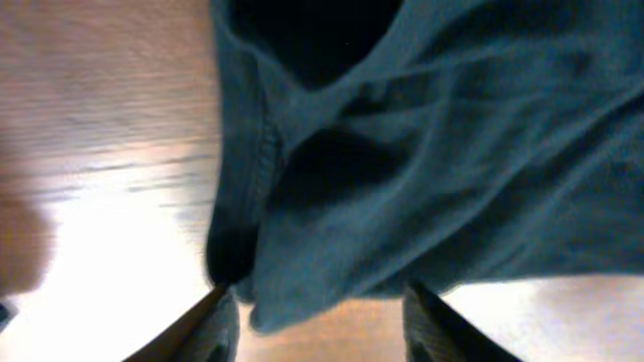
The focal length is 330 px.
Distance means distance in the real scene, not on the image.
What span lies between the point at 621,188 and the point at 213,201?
18.1cm

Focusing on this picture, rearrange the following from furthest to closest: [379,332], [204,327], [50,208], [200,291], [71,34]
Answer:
[379,332]
[200,291]
[50,208]
[71,34]
[204,327]

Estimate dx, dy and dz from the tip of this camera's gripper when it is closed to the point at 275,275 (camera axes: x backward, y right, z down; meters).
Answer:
(-0.051, -0.021, 0.008)

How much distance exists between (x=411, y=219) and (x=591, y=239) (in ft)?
0.31

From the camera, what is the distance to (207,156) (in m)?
0.13

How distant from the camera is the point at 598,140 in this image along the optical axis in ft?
0.44

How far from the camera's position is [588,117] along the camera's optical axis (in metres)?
0.13

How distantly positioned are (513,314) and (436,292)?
0.07 metres

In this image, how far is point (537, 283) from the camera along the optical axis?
0.596 ft

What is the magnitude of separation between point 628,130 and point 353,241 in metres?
0.12

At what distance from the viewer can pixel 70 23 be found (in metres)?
0.10

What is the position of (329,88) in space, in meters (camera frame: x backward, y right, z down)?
(-0.112, 0.002, -0.032)

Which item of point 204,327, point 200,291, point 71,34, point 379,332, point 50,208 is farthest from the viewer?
point 379,332

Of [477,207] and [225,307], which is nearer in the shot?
[225,307]

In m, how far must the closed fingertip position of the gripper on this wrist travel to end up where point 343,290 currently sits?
0.07

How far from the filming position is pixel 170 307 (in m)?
0.17

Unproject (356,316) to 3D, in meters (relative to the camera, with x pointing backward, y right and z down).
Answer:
(-0.184, 0.019, 0.076)

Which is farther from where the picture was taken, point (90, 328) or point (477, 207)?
point (90, 328)

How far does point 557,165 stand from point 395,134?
75 millimetres

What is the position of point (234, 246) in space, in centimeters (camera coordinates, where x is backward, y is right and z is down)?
(-14.5, -3.9, 2.9)

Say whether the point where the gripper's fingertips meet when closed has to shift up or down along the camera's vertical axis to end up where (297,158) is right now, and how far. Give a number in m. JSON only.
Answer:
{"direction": "up", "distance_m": 0.043}

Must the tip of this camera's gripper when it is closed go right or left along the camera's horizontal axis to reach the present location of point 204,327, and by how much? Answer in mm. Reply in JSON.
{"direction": "left", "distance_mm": 24}

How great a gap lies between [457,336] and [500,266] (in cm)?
12.3

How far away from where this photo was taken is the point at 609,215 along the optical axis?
153 mm

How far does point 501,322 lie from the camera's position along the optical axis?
0.649ft

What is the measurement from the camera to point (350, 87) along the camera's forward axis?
0.12 meters
